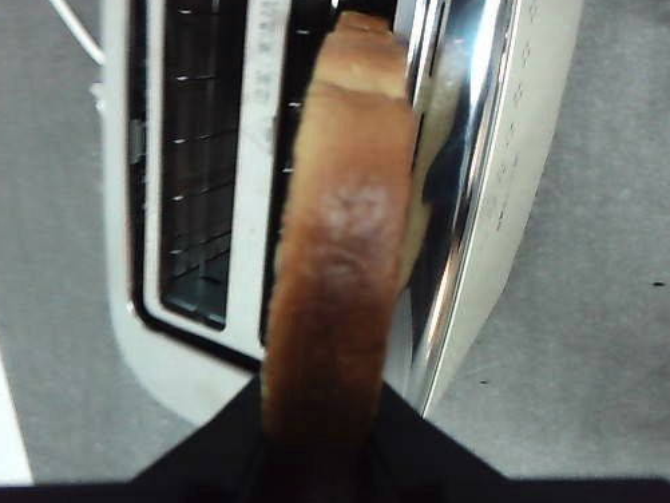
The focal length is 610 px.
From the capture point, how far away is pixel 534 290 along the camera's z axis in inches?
15.00

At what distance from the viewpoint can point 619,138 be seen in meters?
0.328

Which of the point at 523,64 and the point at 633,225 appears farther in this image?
the point at 633,225

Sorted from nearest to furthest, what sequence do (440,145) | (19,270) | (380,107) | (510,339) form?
(380,107) → (440,145) → (510,339) → (19,270)

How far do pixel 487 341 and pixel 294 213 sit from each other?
0.351m

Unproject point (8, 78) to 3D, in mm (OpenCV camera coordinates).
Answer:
(-267, -142, 490)

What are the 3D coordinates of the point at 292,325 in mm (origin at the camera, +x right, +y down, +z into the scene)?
(-6, 10, 82)

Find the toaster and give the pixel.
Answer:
(487, 254)

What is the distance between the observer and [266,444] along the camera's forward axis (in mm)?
92

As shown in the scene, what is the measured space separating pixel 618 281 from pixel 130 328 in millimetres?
268

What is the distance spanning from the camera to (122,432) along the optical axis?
590 mm

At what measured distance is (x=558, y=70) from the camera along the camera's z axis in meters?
0.275

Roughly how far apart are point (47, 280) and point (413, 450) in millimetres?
545

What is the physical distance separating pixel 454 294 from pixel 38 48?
41.3cm

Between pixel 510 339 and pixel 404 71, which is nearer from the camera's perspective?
pixel 404 71

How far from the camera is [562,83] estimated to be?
0.990 feet

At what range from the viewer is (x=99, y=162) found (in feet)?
1.562

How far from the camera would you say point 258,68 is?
0.201 meters
